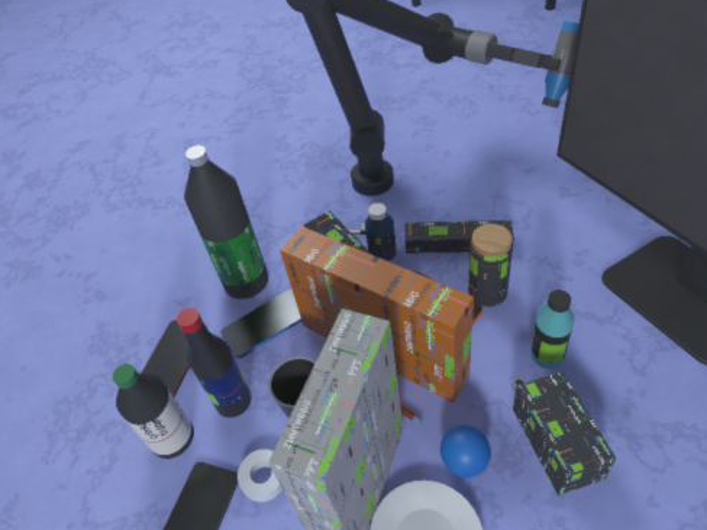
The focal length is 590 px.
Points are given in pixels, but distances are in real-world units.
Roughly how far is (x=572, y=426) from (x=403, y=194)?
58.0cm

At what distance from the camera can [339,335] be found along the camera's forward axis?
2.193 ft

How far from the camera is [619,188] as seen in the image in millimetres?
981

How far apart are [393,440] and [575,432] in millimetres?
239

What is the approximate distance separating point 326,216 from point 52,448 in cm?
59.0

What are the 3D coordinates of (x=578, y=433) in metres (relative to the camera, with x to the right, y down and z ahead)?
(0.290, 0.216, 0.783)

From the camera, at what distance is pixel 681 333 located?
92.7 centimetres

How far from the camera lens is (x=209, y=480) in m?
0.862

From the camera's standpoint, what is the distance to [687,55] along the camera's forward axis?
75.8 centimetres

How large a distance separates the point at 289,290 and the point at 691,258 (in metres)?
0.660

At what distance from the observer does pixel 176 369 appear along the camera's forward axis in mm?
989

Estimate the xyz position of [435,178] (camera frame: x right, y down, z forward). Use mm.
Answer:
(171, -181, 1231)

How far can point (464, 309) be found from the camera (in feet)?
2.527

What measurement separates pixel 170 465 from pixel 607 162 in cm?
84.0

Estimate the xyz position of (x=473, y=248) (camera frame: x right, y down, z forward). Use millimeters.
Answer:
(187, -27, 931)

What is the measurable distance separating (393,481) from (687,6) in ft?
2.378

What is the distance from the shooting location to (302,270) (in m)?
0.880

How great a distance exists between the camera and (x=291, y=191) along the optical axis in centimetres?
125.7
